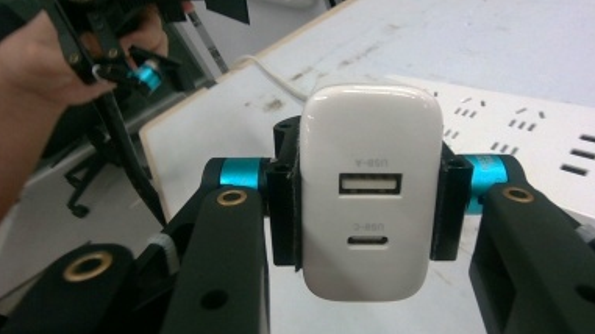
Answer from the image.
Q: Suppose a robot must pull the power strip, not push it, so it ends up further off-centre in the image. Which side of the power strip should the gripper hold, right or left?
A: right
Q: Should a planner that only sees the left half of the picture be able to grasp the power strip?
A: no
